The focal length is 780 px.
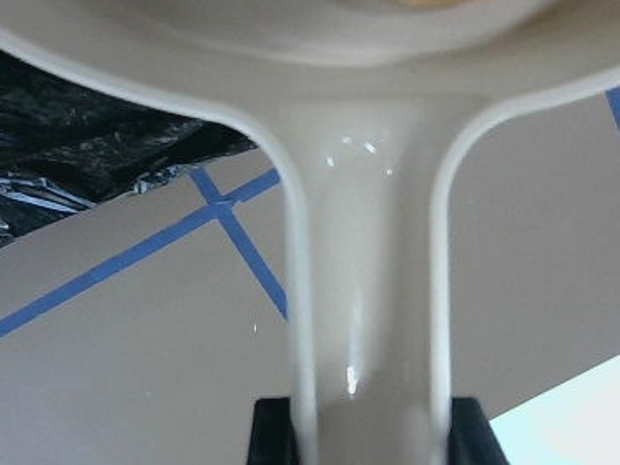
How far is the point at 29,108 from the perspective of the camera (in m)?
0.332

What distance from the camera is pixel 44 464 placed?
0.517 m

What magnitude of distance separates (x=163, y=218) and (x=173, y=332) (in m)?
0.078

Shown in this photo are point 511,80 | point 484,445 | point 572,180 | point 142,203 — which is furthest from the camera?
point 572,180

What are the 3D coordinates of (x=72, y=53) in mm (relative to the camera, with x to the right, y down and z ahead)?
(-48, -36, 160)

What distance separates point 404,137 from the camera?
0.480 feet

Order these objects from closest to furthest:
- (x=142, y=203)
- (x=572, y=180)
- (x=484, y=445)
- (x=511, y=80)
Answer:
(x=484, y=445)
(x=511, y=80)
(x=142, y=203)
(x=572, y=180)

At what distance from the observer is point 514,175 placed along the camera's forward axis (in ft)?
1.576

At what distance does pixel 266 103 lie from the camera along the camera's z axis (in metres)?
0.153

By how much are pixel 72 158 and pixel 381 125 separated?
0.225 m

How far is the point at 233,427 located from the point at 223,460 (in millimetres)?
28

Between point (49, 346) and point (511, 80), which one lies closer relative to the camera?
point (511, 80)

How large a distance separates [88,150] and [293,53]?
0.169 m

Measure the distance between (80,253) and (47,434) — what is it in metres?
0.134

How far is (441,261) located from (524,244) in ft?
1.226

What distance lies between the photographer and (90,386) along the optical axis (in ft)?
1.637

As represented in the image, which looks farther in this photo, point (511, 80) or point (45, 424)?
point (45, 424)

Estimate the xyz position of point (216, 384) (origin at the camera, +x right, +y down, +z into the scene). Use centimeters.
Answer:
(-6.1, 10.0, 51.0)

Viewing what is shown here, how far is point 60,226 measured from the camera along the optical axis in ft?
1.498

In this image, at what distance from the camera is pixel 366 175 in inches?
5.75

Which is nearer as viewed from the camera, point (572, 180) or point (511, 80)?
point (511, 80)

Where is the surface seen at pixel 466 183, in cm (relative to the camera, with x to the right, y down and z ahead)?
(9.6, -3.0, 47.9)

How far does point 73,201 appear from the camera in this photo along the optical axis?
34.3 cm
